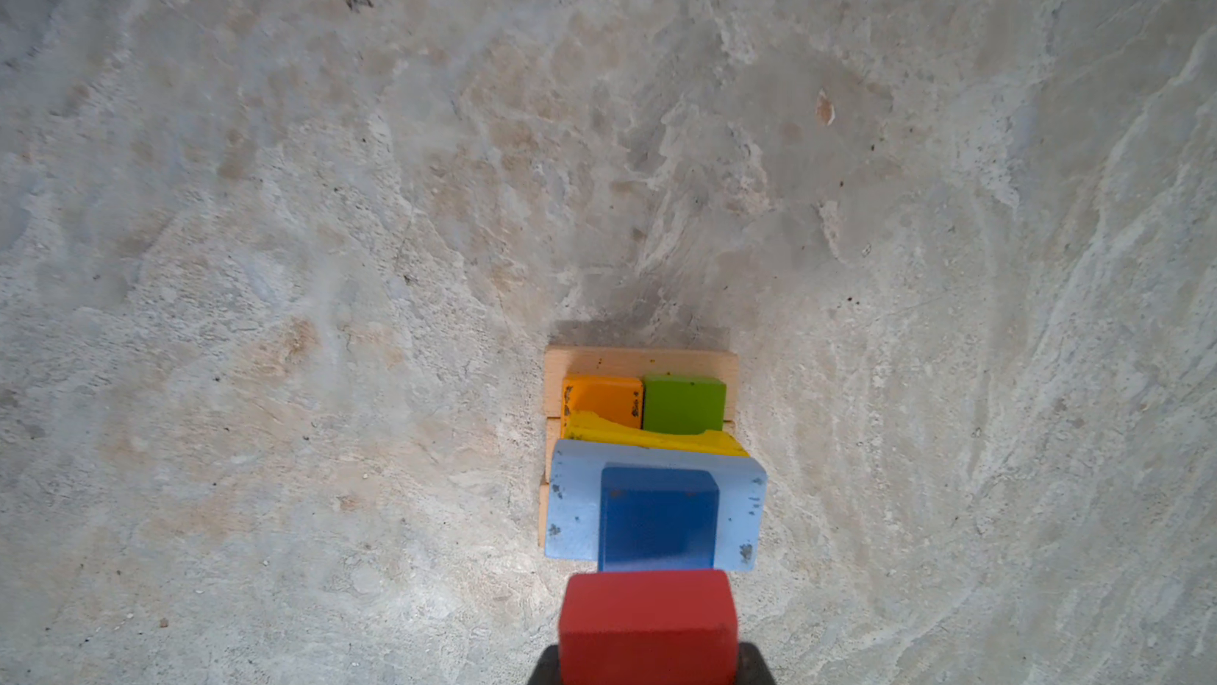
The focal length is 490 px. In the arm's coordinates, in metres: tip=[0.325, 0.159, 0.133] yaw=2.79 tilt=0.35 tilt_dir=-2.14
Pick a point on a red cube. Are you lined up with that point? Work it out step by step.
Red cube: pixel (650, 669)
Where the gripper would land: (647, 676)
Gap right in the picture: about 0.000 m
Gap up in the picture: about 0.009 m
Picture right, in the arm's axes = (cos(yaw), sin(yaw)) = (cos(2.79), sin(2.79)) = (-0.939, 0.344)
Picture up, in the arm's axes = (-sin(yaw), cos(yaw)) = (-0.344, -0.939)
Move = gap right * picture right + gap up * picture up = 0.000 * (-0.939, 0.344) + 0.009 * (-0.344, -0.939) = (-0.003, -0.008) m
New position = tip + move = (0.325, 0.159) + (-0.003, -0.008) = (0.322, 0.151) m
Distance to move = sqrt((-0.003)^2 + (-0.008)^2) = 0.009 m
Lined up (within 0.02 m)? 0.009 < 0.02, so yes
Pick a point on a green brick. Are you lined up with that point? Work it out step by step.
Green brick: pixel (683, 402)
Where the gripper would land: (647, 676)
Gap right in the picture: about 0.020 m
Gap up in the picture: about 0.036 m
Picture right, in the arm's axes = (cos(yaw), sin(yaw)) = (cos(2.79), sin(2.79)) = (-0.939, 0.344)
Picture up, in the arm's axes = (-sin(yaw), cos(yaw)) = (-0.344, -0.939)
Move = gap right * picture right + gap up * picture up = 0.020 * (-0.939, 0.344) + 0.036 * (-0.344, -0.939) = (-0.031, -0.027) m
New position = tip + move = (0.325, 0.159) + (-0.031, -0.027) = (0.294, 0.132) m
Distance to move = sqrt((-0.031)^2 + (-0.027)^2) = 0.041 m
Lined up (within 0.02 m)? 0.041 >= 0.02, so no
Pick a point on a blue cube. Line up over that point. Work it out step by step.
Blue cube: pixel (657, 519)
Where the gripper would land: (647, 676)
Gap right in the picture: about 0.004 m
Gap up in the picture: about 0.018 m
Picture right, in the arm's axes = (cos(yaw), sin(yaw)) = (cos(2.79), sin(2.79)) = (-0.939, 0.344)
Picture up, in the arm's axes = (-sin(yaw), cos(yaw)) = (-0.344, -0.939)
Move = gap right * picture right + gap up * picture up = 0.004 * (-0.939, 0.344) + 0.018 * (-0.344, -0.939) = (-0.010, -0.016) m
New position = tip + move = (0.325, 0.159) + (-0.010, -0.016) = (0.315, 0.143) m
Distance to move = sqrt((-0.010)^2 + (-0.016)^2) = 0.019 m
Already lined up (within 0.02 m)? 0.019 < 0.02, so yes
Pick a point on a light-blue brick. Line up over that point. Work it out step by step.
Light-blue brick: pixel (576, 505)
Where the gripper would land: (647, 676)
Gap right in the picture: about -0.016 m
Gap up in the picture: about 0.017 m
Picture right, in the arm's axes = (cos(yaw), sin(yaw)) = (cos(2.79), sin(2.79)) = (-0.939, 0.344)
Picture up, in the arm's axes = (-sin(yaw), cos(yaw)) = (-0.344, -0.939)
Move = gap right * picture right + gap up * picture up = -0.016 * (-0.939, 0.344) + 0.017 * (-0.344, -0.939) = (0.009, -0.021) m
New position = tip + move = (0.325, 0.159) + (0.009, -0.021) = (0.334, 0.138) m
Distance to move = sqrt(0.009^2 + (-0.021)^2) = 0.023 m
Already lined up (within 0.02 m)? 0.023 >= 0.02, so no
